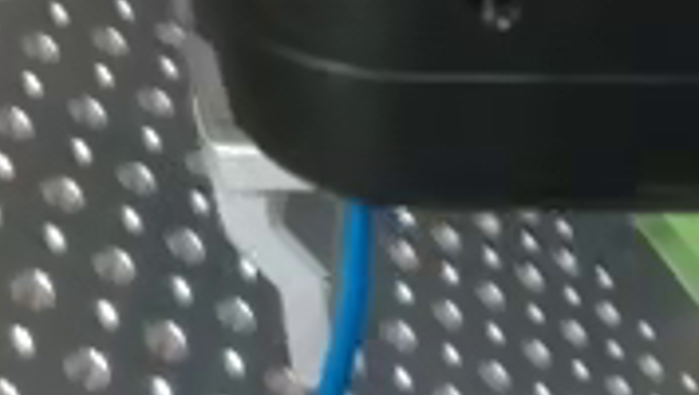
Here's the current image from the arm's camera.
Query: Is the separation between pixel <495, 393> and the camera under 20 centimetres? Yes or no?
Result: No.
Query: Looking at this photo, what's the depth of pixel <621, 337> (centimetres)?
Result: 34
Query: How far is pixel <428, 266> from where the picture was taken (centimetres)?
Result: 32
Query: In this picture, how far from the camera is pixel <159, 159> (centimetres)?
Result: 29
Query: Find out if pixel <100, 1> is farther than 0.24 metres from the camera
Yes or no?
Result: Yes.
